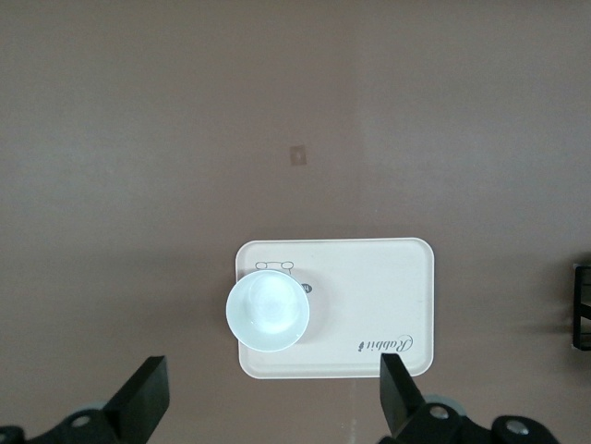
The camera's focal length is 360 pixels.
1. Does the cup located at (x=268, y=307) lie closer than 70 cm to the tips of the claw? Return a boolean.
true
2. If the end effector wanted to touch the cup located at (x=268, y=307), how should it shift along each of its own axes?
3.7 cm left, 9.6 cm down, 37.9 cm forward
